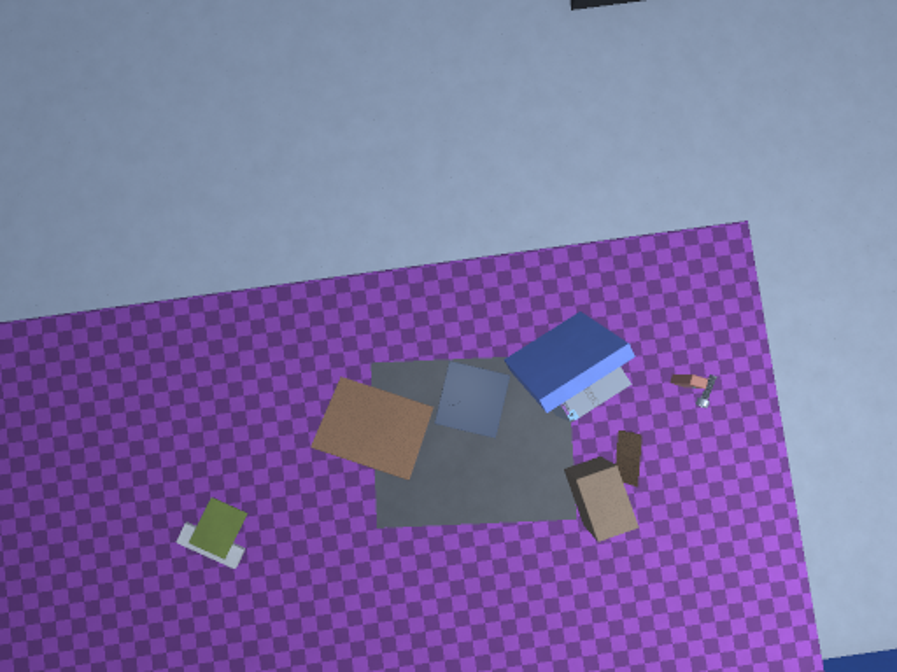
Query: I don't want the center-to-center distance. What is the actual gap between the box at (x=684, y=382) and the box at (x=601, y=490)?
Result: ~0.166 m.
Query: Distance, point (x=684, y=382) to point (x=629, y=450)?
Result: ~0.136 m.
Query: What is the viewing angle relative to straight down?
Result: ~3 deg.
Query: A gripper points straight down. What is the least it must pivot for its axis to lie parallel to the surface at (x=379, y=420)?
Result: ~64 deg.
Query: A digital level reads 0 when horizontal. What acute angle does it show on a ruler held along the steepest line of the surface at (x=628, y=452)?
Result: ~69 deg.
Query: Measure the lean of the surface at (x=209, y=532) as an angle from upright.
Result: ~81 deg.
